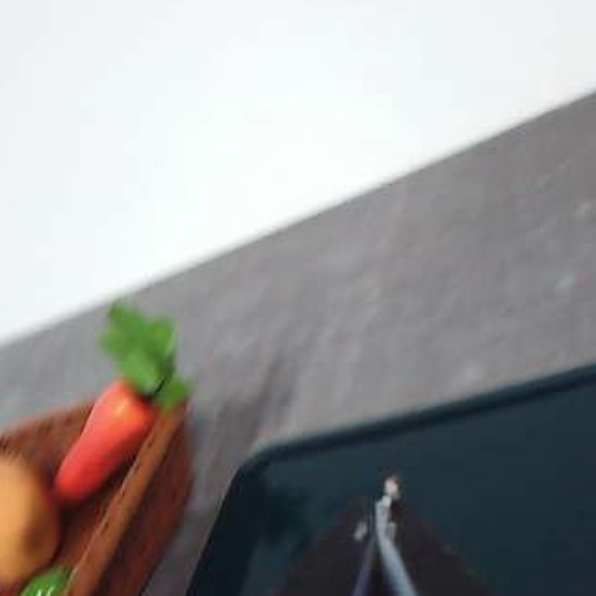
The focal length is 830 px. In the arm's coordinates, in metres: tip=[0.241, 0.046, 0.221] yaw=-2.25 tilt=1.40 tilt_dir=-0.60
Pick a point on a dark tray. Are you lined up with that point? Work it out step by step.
Dark tray: pixel (548, 511)
Spot straight below the gripper: below the image
Gap right in the image ≈ -0.003 m
Gap up in the image ≈ 0.203 m
Image right, in the arm's axes = (cos(yaw), sin(yaw)) = (cos(-2.25), sin(-2.25)) = (-0.628, -0.778)
Image up, in the arm's axes = (-sin(yaw), cos(yaw)) = (0.778, -0.628)
Move = gap right × image right + gap up × image up = -0.003 × (-0.628, -0.778) + 0.203 × (0.778, -0.628) = (0.160, -0.125) m
Goal = tip + move = (0.241, 0.046) + (0.160, -0.125) = (0.401, -0.079) m
Distance to move = √(0.160² + (-0.125)²) = 0.203 m
Lined up (within 0.02 m)? 0.203 ≥ 0.02, so no
